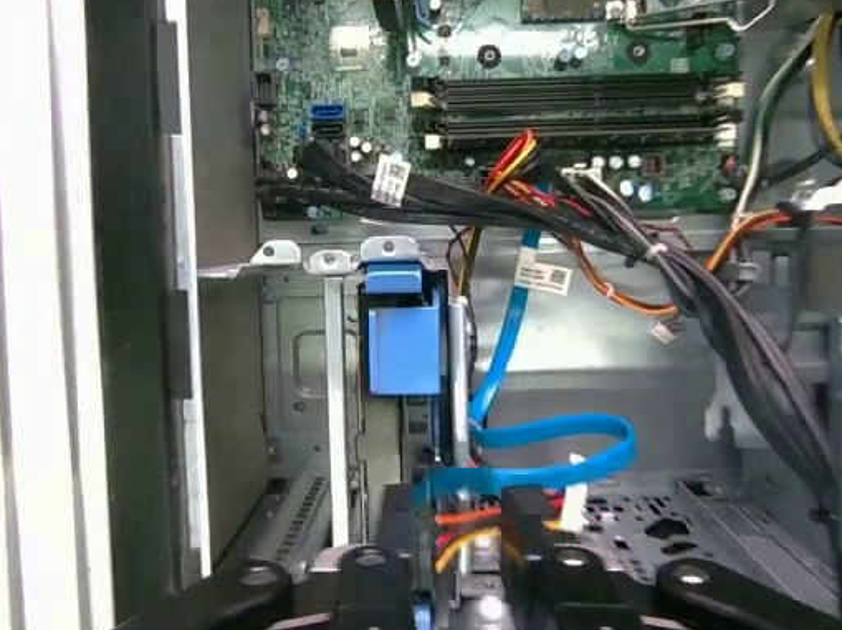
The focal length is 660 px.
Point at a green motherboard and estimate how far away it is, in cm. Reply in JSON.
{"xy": [508, 45], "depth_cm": 33.1}
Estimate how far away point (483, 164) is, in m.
0.325
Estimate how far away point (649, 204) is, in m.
0.331
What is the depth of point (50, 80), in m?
0.358
